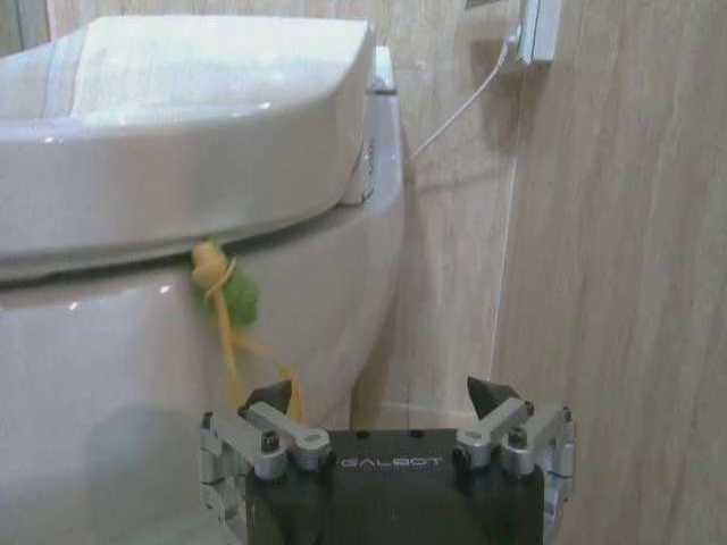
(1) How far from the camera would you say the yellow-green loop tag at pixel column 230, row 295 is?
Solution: 0.213 m.
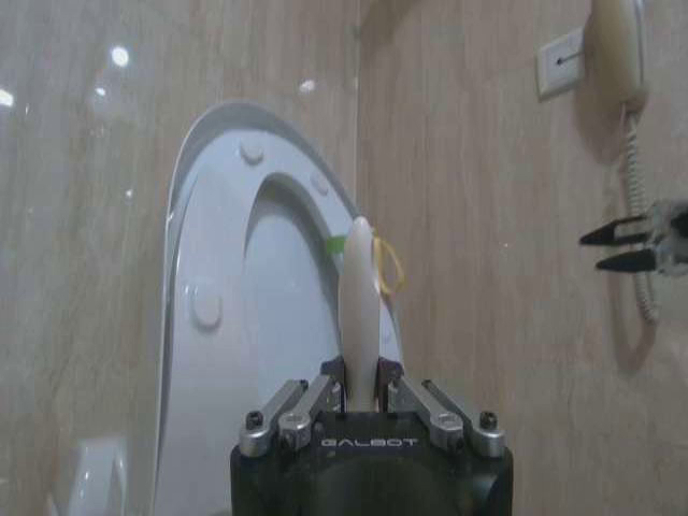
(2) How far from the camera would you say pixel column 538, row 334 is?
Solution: 0.708 m.
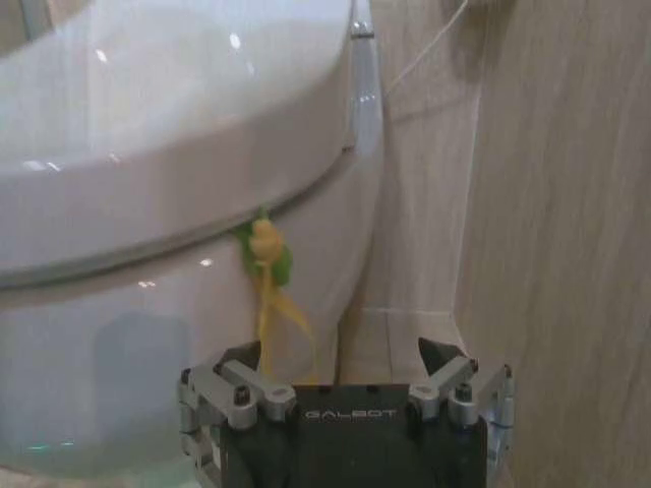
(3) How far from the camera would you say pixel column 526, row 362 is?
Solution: 0.496 m.
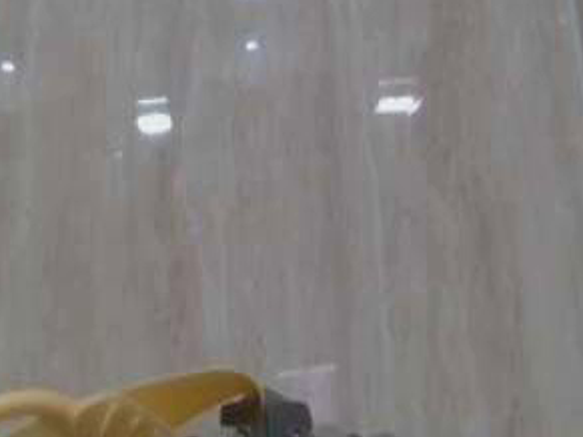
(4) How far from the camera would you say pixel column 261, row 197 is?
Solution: 0.579 m.
